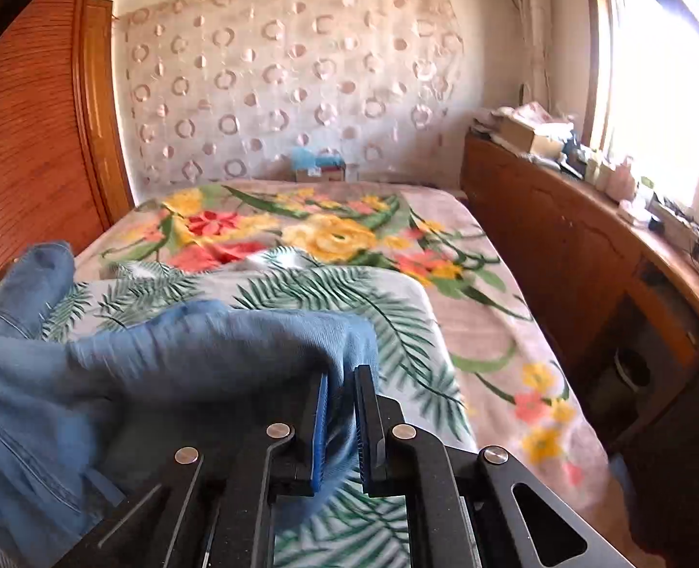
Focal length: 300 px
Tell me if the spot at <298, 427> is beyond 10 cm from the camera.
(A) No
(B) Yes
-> (A)
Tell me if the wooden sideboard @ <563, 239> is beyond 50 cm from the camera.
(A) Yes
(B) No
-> (A)
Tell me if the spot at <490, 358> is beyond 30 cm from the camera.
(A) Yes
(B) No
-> (A)
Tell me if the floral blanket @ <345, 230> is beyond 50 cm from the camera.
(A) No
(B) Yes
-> (B)
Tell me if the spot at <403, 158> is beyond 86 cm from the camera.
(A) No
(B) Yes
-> (B)
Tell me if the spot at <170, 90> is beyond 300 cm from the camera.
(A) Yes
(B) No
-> (B)
